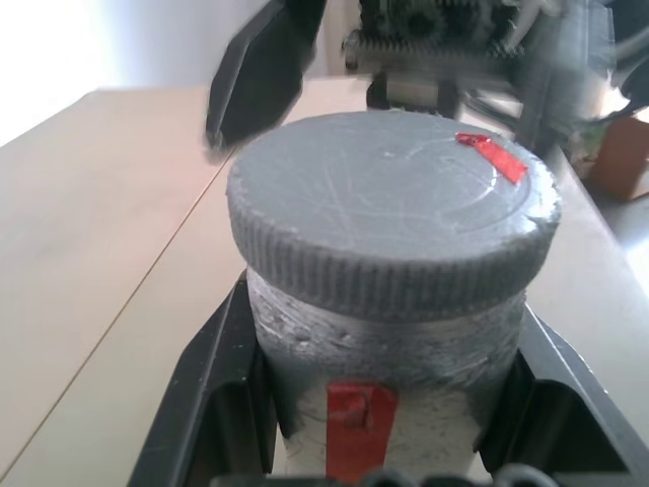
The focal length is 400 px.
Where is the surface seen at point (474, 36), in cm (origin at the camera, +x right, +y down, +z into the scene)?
(4.0, -5.8, 10.8)

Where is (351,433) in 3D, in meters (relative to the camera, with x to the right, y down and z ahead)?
(0.004, 0.029, 0.062)

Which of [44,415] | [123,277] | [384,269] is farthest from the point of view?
[123,277]

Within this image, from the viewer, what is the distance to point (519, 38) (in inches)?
3.97

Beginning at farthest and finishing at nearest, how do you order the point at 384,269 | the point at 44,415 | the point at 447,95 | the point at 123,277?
the point at 123,277 → the point at 44,415 → the point at 447,95 → the point at 384,269

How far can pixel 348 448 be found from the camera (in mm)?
64

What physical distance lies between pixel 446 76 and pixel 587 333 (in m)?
0.23

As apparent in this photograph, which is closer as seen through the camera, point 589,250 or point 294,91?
point 294,91

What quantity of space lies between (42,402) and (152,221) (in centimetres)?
19.9

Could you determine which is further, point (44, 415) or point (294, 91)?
point (44, 415)

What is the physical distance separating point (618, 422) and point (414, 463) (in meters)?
0.03

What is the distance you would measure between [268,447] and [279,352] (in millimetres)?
20

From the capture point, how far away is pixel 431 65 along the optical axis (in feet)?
0.38

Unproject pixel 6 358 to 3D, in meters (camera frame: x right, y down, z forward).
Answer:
(-0.244, 0.086, 0.298)

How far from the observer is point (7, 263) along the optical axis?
38.6 cm

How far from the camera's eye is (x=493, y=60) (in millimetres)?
107

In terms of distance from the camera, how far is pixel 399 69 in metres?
0.12

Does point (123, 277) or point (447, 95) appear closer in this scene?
point (447, 95)

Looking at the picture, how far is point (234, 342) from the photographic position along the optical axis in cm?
6.5

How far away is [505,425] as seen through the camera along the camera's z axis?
0.07 meters

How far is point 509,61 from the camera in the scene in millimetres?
104

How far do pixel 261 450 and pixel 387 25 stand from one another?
0.376 ft

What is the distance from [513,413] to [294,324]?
39mm
